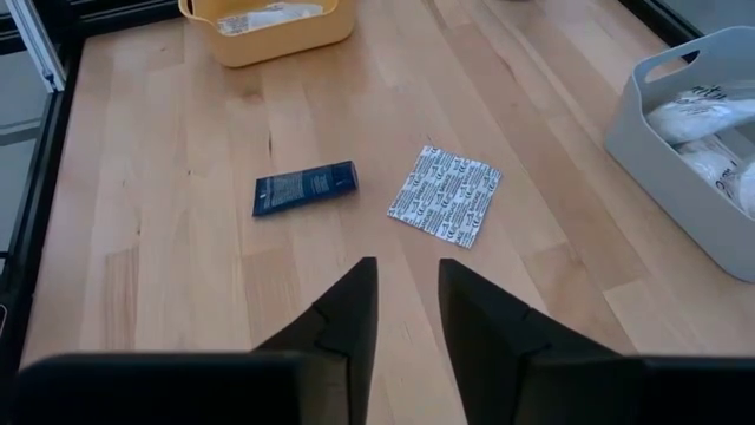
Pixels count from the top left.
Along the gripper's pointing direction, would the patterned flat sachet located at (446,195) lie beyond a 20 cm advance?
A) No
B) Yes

B)

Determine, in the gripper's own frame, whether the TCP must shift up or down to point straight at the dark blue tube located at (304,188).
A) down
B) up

A)

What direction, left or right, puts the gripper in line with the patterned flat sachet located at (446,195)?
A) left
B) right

B)

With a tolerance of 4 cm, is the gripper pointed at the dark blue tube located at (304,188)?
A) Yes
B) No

B)

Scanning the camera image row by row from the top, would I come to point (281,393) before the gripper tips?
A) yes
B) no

B)

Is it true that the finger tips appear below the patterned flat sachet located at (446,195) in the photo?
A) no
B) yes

B)

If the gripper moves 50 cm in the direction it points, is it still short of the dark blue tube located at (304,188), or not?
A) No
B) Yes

A)

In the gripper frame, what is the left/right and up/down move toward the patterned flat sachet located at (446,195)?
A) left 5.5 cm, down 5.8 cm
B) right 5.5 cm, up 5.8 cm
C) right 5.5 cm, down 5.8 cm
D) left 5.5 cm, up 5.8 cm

C)

